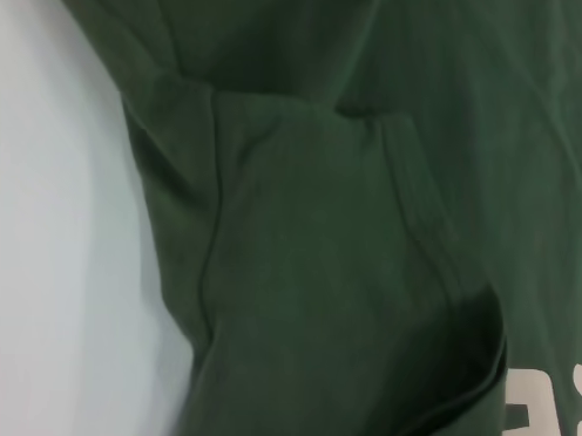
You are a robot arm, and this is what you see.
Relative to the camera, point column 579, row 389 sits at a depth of 0.262 m.
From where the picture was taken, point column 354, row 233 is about 0.211 m away.
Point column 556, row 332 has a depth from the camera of 0.264 m.
